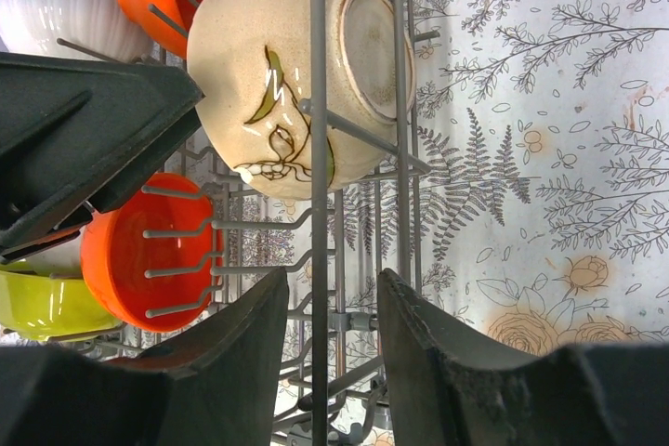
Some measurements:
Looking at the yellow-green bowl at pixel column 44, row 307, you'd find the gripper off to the right in this shot.
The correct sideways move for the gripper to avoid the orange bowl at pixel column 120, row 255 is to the right.
